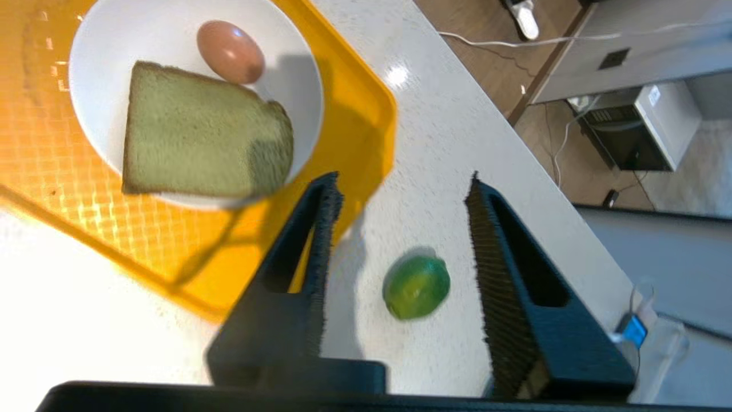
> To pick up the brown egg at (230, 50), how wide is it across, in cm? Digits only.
4.0
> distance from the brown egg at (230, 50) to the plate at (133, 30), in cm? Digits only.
7.1
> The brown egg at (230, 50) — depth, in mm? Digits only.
297
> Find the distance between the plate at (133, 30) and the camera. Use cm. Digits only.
28.1
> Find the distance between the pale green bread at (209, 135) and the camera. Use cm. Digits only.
31.1
